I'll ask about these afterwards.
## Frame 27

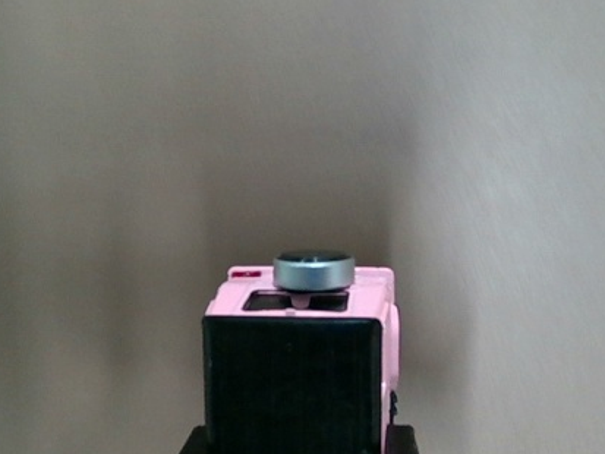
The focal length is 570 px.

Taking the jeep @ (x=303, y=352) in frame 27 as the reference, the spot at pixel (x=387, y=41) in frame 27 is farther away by 53 millimetres.
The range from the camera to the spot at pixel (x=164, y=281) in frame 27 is 197 millimetres.
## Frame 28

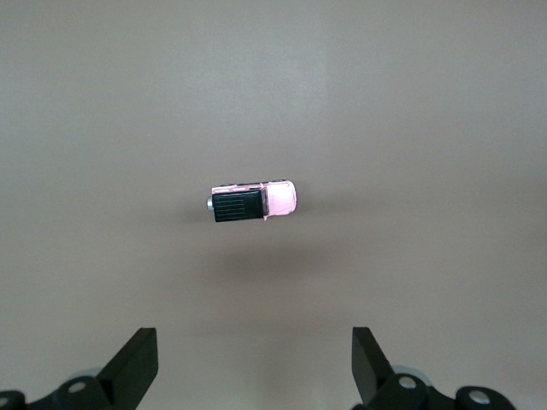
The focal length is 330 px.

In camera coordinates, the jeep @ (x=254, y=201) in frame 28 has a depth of 474 millimetres.
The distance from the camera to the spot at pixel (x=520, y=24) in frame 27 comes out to 174 millimetres.
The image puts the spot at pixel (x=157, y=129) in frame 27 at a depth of 193 millimetres.
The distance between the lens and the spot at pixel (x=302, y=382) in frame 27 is 128 millimetres.
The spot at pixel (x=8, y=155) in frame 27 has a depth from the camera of 201 millimetres.
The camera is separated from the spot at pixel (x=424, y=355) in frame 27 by 187 millimetres.
